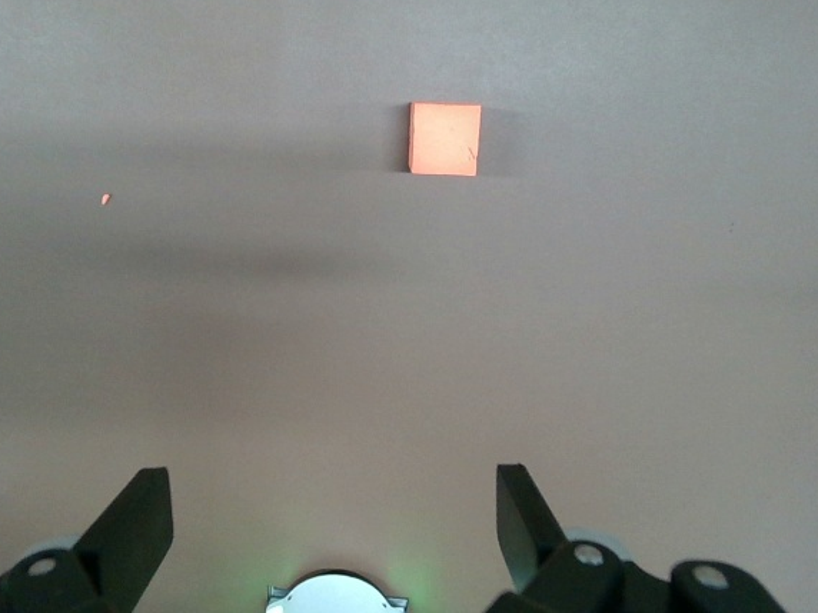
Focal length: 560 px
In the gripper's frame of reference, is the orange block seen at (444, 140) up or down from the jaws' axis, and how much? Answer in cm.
13.8 cm up
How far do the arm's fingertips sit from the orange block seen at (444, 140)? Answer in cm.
about 38.3 cm
